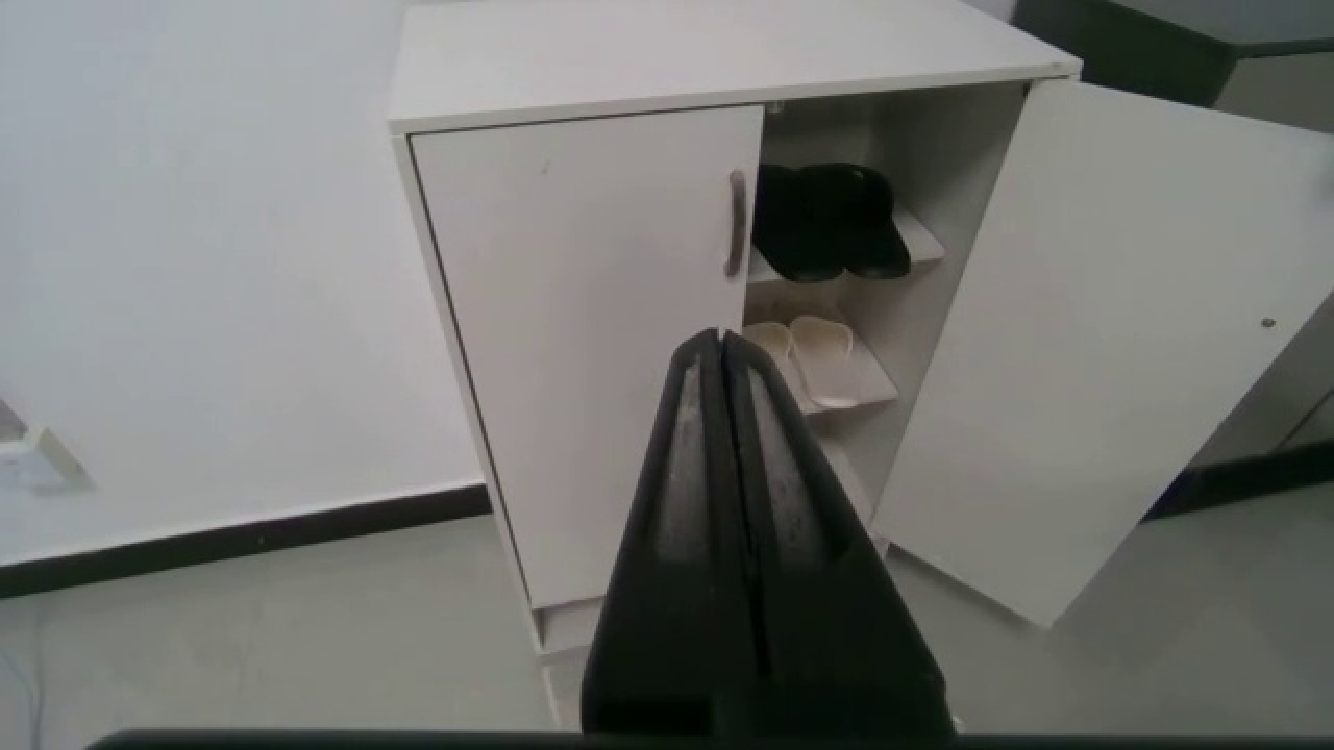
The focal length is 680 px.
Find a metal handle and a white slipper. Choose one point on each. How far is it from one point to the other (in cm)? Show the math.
Metal handle: at (738, 176), depth ≈ 56.0 cm
White slipper: at (822, 336), depth ≈ 98.5 cm
Difference across the image ≈ 19.5 cm
Depth difference = 98.5 − 56.0 = 42.5 cm
Distance = √(difference across the image² + depth difference²) = √(19.5² + 42.5²) = 46.8 cm
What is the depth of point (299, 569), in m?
1.157
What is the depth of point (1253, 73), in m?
0.621
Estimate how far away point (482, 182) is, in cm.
50.7
